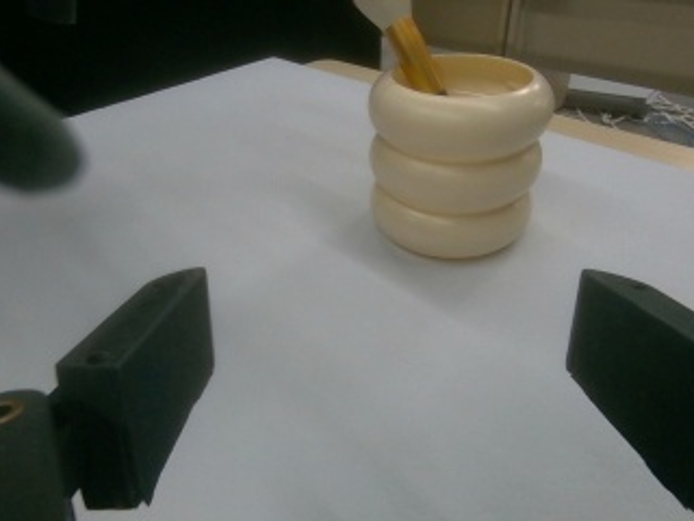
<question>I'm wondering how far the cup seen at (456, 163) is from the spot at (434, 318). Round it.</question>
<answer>Roughly 8 cm.</answer>
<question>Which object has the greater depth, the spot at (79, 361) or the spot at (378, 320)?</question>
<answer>The spot at (378, 320).</answer>
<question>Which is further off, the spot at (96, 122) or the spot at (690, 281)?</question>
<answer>The spot at (96, 122).</answer>
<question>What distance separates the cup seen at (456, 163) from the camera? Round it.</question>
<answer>Roughly 25 cm.</answer>
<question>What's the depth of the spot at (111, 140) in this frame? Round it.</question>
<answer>Roughly 47 cm.</answer>
